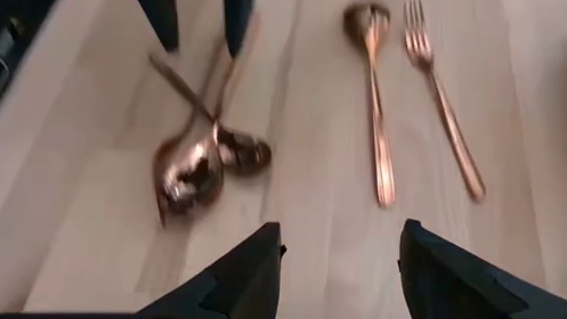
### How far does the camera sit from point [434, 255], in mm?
79 millimeters

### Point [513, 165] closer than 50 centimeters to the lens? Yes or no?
yes

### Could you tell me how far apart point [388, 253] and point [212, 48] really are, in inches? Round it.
9 inches

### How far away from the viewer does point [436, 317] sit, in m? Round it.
0.08 meters

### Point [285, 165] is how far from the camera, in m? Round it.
0.27 meters

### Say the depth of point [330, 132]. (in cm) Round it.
28 centimeters

